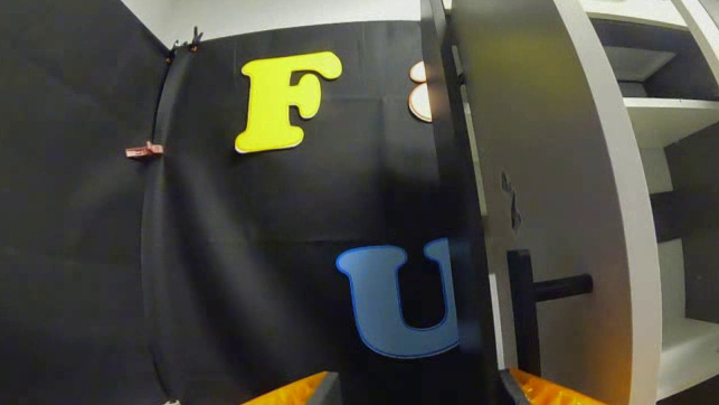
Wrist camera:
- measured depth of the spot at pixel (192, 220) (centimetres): 80.0
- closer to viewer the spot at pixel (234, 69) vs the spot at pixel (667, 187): spot at pixel (667, 187)
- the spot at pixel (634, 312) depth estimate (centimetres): 9.4
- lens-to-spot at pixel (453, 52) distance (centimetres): 40.5
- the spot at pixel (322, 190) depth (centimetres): 82.2
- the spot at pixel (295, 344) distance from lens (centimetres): 75.3
